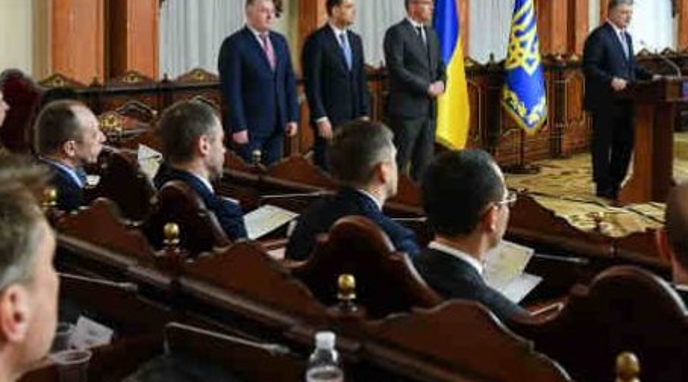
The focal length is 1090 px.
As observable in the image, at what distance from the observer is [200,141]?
3353 mm

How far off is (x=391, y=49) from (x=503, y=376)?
5439 millimetres

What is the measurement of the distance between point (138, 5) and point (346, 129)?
5.52m

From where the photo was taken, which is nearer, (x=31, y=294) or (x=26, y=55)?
(x=31, y=294)

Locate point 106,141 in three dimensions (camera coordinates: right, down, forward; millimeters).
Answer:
(-1257, -261, 5744)

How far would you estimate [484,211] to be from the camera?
2.25 meters

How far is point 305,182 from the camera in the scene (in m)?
4.22

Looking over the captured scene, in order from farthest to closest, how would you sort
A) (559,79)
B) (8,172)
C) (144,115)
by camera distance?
(559,79) → (144,115) → (8,172)

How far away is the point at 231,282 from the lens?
89.2 inches

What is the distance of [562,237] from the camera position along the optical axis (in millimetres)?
3002

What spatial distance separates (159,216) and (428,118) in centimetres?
453

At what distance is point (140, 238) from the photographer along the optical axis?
8.61ft

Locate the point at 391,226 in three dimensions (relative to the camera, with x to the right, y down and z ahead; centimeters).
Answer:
(12, 9, 284)

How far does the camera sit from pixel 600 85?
7472mm

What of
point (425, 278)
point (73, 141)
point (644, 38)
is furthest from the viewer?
point (644, 38)

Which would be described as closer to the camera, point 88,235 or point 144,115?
point 88,235

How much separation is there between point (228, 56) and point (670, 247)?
447 cm

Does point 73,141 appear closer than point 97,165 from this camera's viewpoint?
Yes

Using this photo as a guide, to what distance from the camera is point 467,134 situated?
29.2ft

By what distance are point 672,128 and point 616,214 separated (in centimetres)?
81

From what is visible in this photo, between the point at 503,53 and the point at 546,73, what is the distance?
7.92ft

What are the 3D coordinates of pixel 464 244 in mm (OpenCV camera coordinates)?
(251, 112, 2279)

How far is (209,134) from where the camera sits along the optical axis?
3.36m
